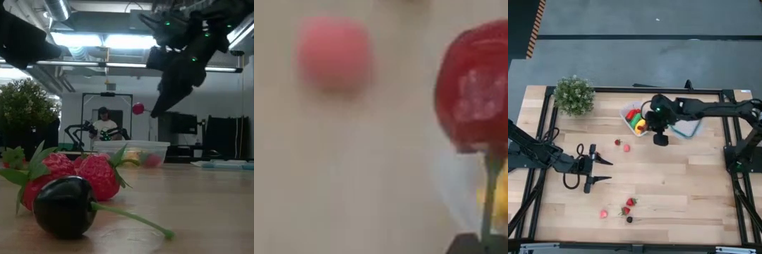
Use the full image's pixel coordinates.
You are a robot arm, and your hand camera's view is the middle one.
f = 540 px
Pixel (391, 191) and the red cherry at (502, 87) are 5.2 in apart.
As far as I can tell, the red cherry at (502, 87) is 3.5 in from the camera.
The depth of pixel (400, 165) is 8.6 in.
The photo places pixel (316, 49) at a depth of 8.4 in.
The distance from the camera to pixel (391, 191) is 8.5 in.
